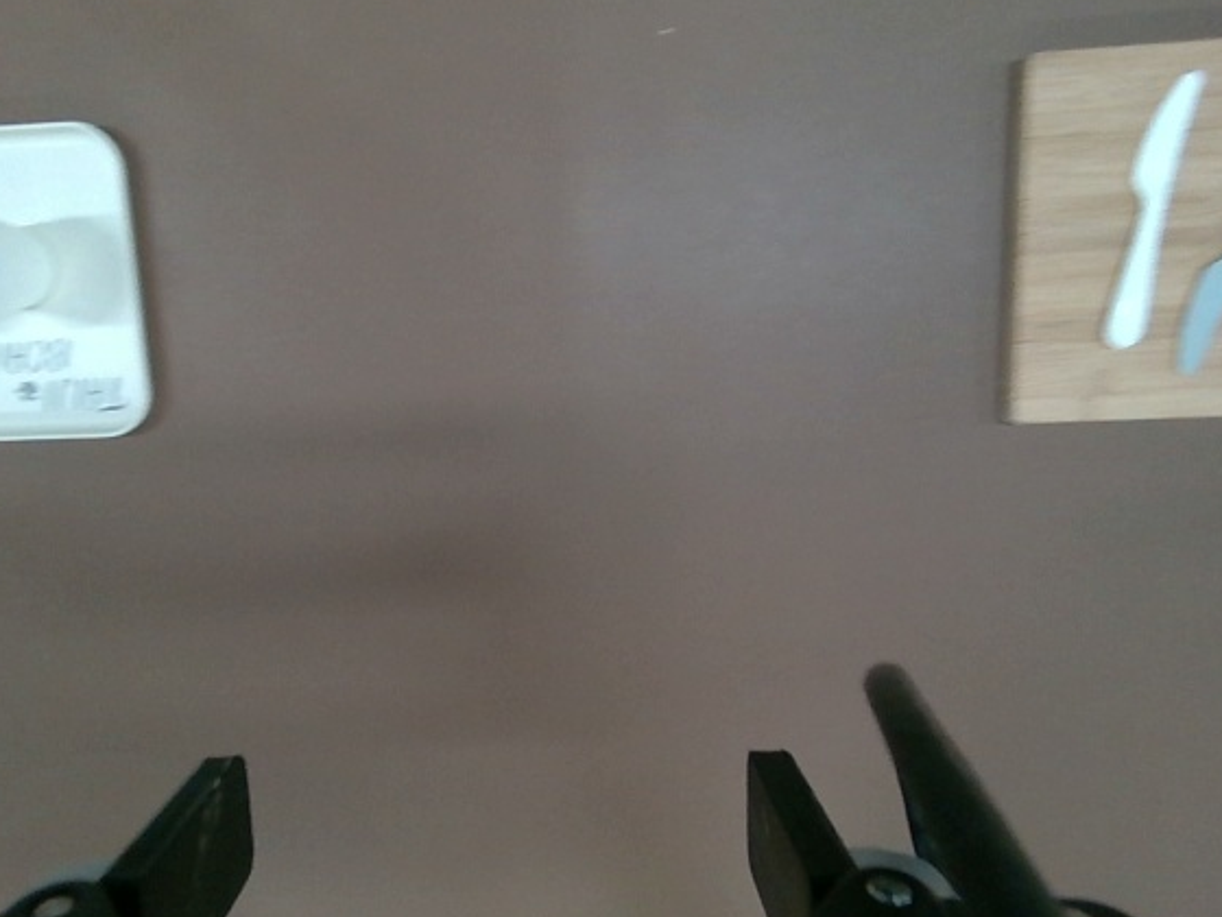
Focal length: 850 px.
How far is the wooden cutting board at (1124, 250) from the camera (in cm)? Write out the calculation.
True size ≈ 23.4 cm
Edge pixels: (1124, 49), (1124, 418)
Size in pixels = 418 - 49 = 369 px
Depth = focal length · true size / size in pixels = 850 · 23.4 / 369 = 53.9 cm
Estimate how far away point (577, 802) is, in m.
0.651
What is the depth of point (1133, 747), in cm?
61.5
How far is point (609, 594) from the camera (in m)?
0.621
